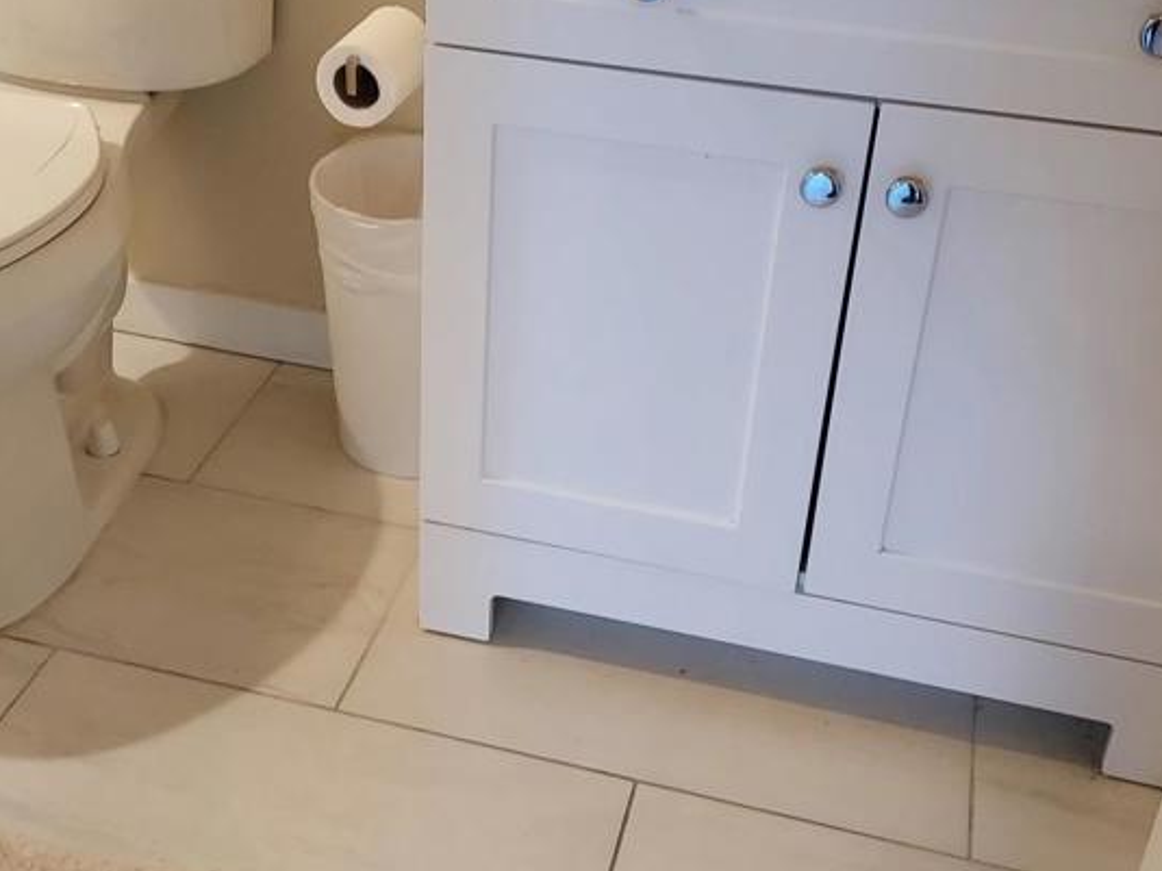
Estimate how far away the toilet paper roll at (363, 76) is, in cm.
140.2
